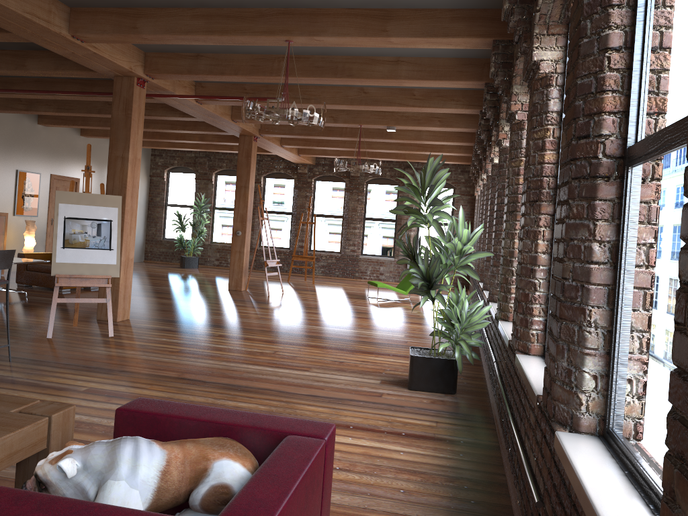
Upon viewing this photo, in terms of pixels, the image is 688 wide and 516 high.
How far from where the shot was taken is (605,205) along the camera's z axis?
84.6 inches

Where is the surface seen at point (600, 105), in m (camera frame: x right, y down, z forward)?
(0.94, -0.46, 2.17)

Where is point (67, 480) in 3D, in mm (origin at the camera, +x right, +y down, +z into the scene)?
(-856, 773, 1843)

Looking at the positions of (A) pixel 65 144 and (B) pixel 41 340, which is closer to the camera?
(B) pixel 41 340

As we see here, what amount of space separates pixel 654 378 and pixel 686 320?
2.47ft

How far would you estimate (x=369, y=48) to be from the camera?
21.7ft

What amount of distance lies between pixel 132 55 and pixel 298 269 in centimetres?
1002

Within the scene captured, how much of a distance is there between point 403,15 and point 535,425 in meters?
3.90

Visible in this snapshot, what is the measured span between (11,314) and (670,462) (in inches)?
315

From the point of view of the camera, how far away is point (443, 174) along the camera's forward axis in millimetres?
5179

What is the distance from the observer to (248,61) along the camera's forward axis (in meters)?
7.17

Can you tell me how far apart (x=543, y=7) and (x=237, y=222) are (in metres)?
9.00

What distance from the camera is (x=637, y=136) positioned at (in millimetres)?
2089

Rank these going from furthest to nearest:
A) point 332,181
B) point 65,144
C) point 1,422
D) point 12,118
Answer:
point 332,181 → point 65,144 → point 12,118 → point 1,422

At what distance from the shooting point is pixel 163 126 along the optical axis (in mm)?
12124

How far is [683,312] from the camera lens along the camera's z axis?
42.1 inches

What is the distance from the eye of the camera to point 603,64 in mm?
2172

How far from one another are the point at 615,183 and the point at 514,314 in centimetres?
192

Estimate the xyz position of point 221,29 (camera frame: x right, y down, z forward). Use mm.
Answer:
(-1169, -1913, 5675)

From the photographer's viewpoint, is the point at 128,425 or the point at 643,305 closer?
the point at 643,305

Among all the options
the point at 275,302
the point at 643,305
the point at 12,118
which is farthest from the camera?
the point at 12,118

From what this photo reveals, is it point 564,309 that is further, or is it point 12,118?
point 12,118

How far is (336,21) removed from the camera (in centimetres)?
547
